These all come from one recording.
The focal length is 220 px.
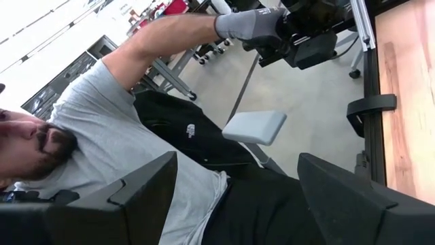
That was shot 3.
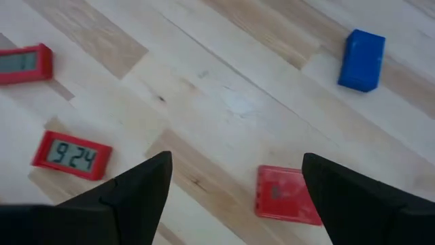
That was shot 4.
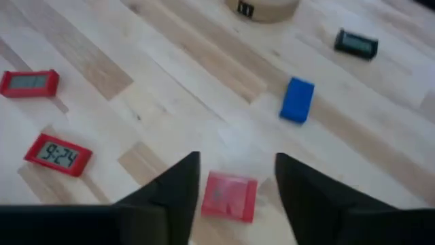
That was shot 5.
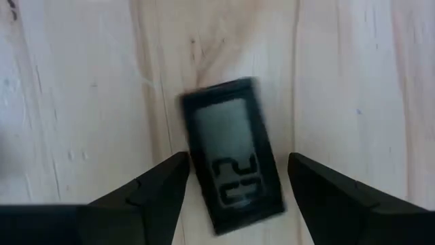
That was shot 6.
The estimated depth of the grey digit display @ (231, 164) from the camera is 0.10 m.
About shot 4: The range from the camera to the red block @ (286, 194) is 0.19 m.
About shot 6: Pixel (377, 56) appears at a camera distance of 0.11 m.
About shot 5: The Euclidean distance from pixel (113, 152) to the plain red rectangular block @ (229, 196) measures 0.15 m.
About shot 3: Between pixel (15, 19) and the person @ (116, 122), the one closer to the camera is the person @ (116, 122).
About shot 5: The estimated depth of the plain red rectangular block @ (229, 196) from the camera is 0.24 m.
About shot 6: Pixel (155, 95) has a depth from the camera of 0.11 m.
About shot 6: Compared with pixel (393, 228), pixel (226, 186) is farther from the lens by 0.05 m.
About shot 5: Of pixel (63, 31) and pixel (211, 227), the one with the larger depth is pixel (63, 31).
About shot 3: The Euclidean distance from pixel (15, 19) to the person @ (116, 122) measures 4.40 m.
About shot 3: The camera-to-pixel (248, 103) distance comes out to 2.34 m.
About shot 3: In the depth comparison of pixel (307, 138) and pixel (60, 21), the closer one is pixel (307, 138).
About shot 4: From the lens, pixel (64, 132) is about 0.23 m away.
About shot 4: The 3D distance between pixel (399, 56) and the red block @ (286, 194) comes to 0.21 m.
